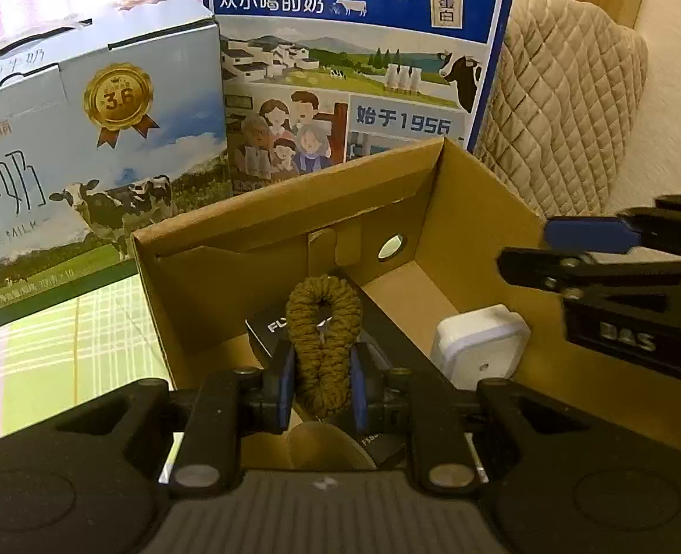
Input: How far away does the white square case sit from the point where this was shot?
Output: 27.0 centimetres
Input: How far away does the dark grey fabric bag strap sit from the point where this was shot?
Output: not in frame
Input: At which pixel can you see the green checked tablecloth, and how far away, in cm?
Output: column 65, row 342, 30.0 centimetres
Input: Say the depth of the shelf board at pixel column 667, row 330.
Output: not visible
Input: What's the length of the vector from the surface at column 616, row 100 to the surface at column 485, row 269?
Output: 47.8 centimetres
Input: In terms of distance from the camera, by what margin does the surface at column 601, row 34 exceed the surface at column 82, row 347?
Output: 14.3 centimetres
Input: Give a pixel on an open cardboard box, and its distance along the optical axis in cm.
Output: column 484, row 202, 27.1 centimetres
